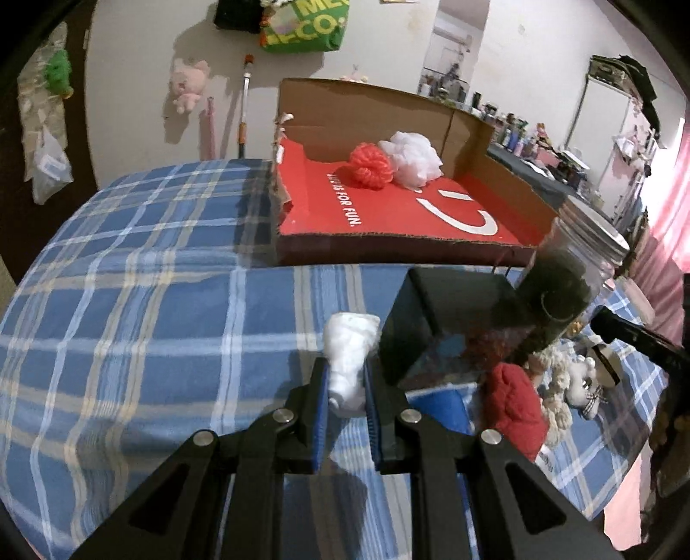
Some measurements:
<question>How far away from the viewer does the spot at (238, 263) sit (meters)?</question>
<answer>Approximately 0.197 m.</answer>
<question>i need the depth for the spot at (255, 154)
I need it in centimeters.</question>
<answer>Approximately 111.3 cm.</answer>
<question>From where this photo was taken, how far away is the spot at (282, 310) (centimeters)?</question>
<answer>Approximately 17.5 cm.</answer>
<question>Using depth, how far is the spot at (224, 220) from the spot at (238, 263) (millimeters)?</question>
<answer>Approximately 75 mm.</answer>
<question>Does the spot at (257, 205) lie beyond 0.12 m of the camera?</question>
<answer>Yes.</answer>
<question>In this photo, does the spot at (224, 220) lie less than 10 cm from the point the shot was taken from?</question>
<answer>No.</answer>
